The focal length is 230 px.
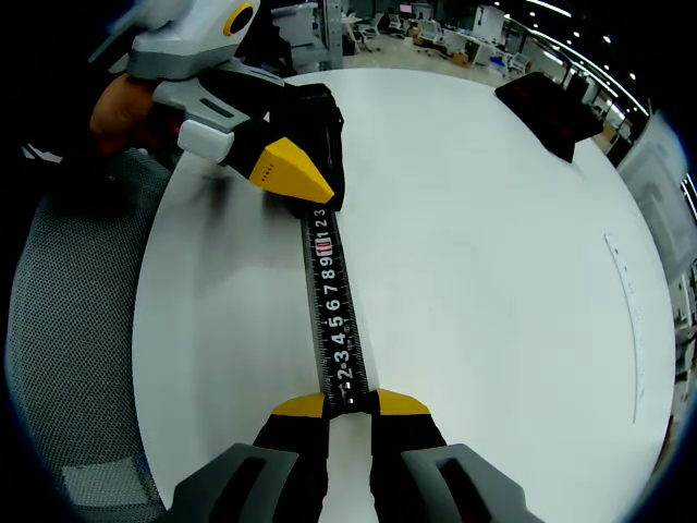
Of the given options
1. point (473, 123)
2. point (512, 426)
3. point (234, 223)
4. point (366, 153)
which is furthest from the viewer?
point (473, 123)

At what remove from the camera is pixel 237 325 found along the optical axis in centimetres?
14.1

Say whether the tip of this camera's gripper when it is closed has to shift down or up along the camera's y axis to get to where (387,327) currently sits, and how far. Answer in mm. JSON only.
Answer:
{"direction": "up", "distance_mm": 30}

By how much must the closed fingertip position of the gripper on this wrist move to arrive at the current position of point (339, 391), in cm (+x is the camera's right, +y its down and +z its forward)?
(-1.1, -0.4, -1.9)

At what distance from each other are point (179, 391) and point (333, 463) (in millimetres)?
122

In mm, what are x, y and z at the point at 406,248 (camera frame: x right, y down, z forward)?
(39, -20, 162)

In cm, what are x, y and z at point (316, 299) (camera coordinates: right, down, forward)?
(-2.0, 1.2, 12.8)

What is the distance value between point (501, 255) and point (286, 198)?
0.18 m

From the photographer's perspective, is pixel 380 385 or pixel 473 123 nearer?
pixel 380 385

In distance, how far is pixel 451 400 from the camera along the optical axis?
0.12m

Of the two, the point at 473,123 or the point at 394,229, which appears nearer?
the point at 394,229

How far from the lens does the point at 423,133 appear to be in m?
0.22

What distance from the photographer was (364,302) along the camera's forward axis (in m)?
0.15

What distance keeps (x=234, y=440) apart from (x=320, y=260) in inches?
5.35

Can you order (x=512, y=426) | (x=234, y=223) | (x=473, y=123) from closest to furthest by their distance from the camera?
(x=512, y=426) < (x=234, y=223) < (x=473, y=123)

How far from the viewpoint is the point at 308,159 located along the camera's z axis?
0.402 feet

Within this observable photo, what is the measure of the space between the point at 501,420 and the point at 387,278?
13.5 cm

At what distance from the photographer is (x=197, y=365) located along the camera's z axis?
0.422 ft

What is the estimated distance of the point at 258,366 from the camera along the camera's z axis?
13.1 cm

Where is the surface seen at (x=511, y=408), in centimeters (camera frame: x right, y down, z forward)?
(11.5, 9.5, 11.7)

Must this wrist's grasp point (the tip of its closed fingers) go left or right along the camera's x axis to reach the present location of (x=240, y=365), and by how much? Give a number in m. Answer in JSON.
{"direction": "left", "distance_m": 0.078}

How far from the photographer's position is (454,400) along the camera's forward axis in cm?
12.3

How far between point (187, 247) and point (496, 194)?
0.964 feet

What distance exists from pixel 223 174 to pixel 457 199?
0.23 m

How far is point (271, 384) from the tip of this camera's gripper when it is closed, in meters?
0.06

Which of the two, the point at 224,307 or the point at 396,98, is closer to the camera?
the point at 224,307

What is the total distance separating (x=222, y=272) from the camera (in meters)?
0.15
